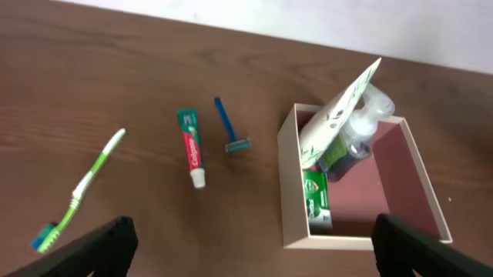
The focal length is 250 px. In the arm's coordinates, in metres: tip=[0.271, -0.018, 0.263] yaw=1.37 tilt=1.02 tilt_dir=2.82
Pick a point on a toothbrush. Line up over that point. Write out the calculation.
Toothbrush: at (47, 238)
Where the gripper would land: (206, 272)
Error right in the picture ≈ -0.197 m
Error up in the picture ≈ 0.032 m
Picture right, in the arm's axes = (cos(yaw), sin(yaw)) = (cos(1.37), sin(1.37)) = (0.199, 0.980)
Picture up, in the arm's axes = (-sin(yaw), cos(yaw)) = (-0.980, 0.199)
Move = error right × picture right + error up × picture up = -0.197 × (0.199, 0.980) + 0.032 × (-0.980, 0.199) = (-0.071, -0.187) m
New position = tip + move = (0.271, -0.018) + (-0.071, -0.187) = (0.200, -0.205) m
Length of the move = √((-0.071)² + (-0.187)²) = 0.200 m
Lined up before the move (within 0.02 m)? 0.200 ≥ 0.02, so no
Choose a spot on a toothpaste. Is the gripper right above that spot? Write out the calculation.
Toothpaste: at (187, 115)
Where the gripper would land: (206, 272)
Error right in the picture ≈ -0.056 m
Error up in the picture ≈ 0.238 m
Picture right, in the arm's axes = (cos(yaw), sin(yaw)) = (cos(1.37), sin(1.37)) = (0.199, 0.980)
Picture up, in the arm's axes = (-sin(yaw), cos(yaw)) = (-0.980, 0.199)
Move = error right × picture right + error up × picture up = -0.056 × (0.199, 0.980) + 0.238 × (-0.980, 0.199) = (-0.244, -0.008) m
New position = tip + move = (0.271, -0.018) + (-0.244, -0.008) = (0.027, -0.026) m
Length of the move = √((-0.244)² + (-0.008)²) = 0.244 m
Lined up (within 0.02 m)? 0.244 ≥ 0.02, so no
